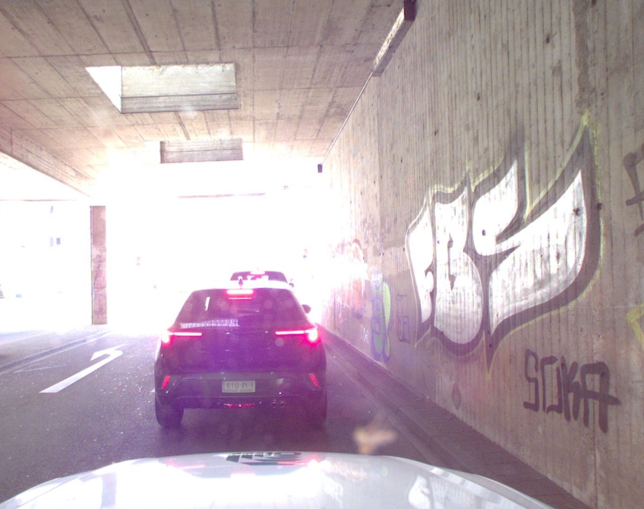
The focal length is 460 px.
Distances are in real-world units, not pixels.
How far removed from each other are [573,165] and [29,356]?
30.3ft

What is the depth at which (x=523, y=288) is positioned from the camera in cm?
376

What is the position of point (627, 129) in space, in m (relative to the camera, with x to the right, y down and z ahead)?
(1.63, -0.66, 2.81)

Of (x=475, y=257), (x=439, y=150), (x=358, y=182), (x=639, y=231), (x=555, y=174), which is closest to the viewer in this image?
(x=639, y=231)

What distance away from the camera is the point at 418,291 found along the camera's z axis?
5.97 metres

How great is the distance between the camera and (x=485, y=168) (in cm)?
434

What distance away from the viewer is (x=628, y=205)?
9.17 feet

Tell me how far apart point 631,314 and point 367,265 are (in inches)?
232

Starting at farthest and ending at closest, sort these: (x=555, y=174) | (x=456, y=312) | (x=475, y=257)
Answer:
(x=456, y=312) > (x=475, y=257) > (x=555, y=174)

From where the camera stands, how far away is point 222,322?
4411 millimetres

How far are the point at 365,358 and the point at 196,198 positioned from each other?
11404mm

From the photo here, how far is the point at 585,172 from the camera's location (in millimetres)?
3084

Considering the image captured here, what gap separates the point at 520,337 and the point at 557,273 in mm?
667

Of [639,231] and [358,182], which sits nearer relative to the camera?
[639,231]

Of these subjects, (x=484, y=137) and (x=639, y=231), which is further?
(x=484, y=137)

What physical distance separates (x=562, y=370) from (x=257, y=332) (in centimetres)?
245

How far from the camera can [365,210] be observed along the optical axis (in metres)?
8.70

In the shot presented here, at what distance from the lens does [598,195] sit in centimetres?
301

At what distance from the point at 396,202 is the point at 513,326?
10.7 feet

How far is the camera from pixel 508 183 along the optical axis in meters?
3.98

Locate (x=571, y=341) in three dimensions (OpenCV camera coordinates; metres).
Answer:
(1.59, 0.57, 3.23)

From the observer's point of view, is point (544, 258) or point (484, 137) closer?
point (544, 258)

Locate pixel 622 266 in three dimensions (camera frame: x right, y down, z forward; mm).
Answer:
(1636, 74, 2821)
